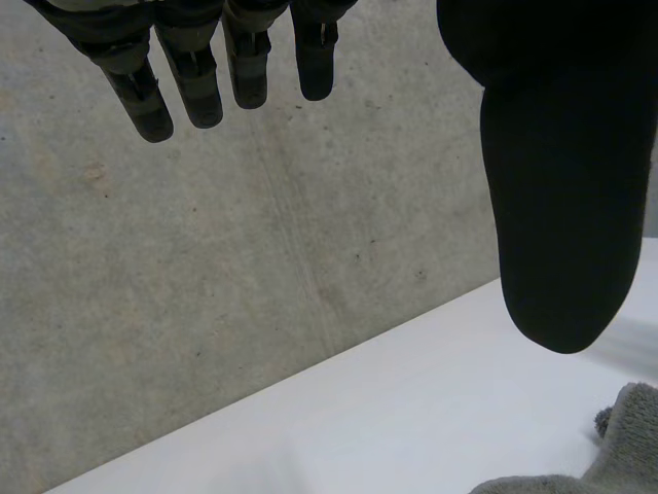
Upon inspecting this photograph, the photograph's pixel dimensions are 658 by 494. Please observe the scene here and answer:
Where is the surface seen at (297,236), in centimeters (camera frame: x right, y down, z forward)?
(-5.5, -2.4, 68.9)

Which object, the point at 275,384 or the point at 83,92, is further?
the point at 275,384

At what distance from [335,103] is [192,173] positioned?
26.9 centimetres

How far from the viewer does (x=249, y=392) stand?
678 millimetres

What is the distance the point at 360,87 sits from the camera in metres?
0.706

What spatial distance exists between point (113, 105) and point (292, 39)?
0.297m

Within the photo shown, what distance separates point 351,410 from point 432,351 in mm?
168

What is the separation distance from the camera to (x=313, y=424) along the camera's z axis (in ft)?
1.827

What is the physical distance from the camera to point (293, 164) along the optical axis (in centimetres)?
67.7

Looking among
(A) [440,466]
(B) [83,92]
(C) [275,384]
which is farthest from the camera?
(C) [275,384]

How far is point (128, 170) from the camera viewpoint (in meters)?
0.592

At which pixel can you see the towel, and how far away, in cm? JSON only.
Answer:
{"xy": [616, 453], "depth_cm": 32.7}

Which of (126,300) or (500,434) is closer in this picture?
(500,434)

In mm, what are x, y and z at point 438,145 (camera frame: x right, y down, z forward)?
(207, -200, 770)

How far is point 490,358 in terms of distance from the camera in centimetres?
58.4

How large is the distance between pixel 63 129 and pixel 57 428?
1.419 feet

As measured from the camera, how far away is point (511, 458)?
408 mm

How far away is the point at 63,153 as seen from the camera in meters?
0.562
